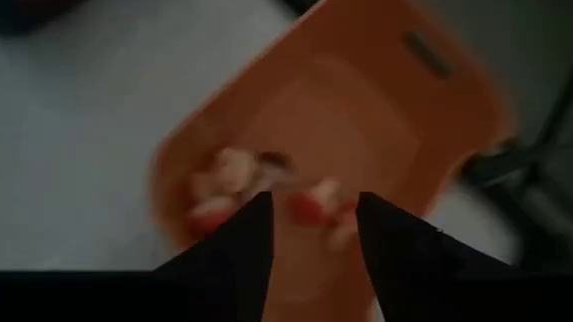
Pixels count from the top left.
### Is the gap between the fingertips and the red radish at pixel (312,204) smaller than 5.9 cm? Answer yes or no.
no

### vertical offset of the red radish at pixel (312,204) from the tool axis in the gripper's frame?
5.4 cm down

